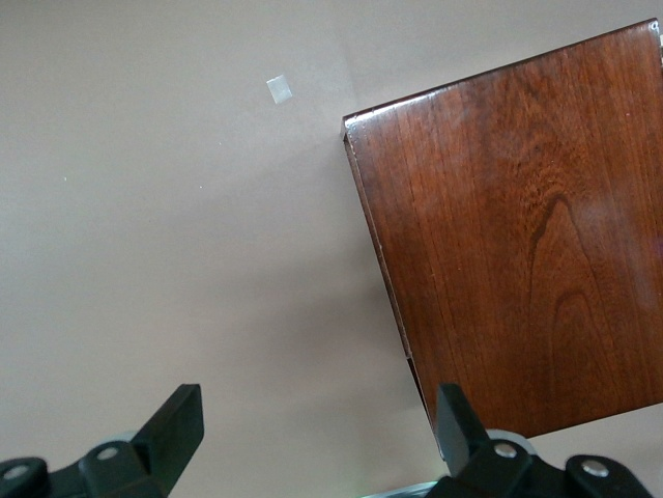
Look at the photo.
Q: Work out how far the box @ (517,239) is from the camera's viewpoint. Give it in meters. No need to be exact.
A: 0.35 meters
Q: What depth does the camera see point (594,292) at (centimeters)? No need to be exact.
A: 36 centimeters
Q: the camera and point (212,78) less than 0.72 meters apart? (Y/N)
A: Y
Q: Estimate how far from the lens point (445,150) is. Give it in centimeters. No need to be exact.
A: 33 centimeters
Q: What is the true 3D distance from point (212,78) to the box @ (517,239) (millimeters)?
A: 412 millimeters
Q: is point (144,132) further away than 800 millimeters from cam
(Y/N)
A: N
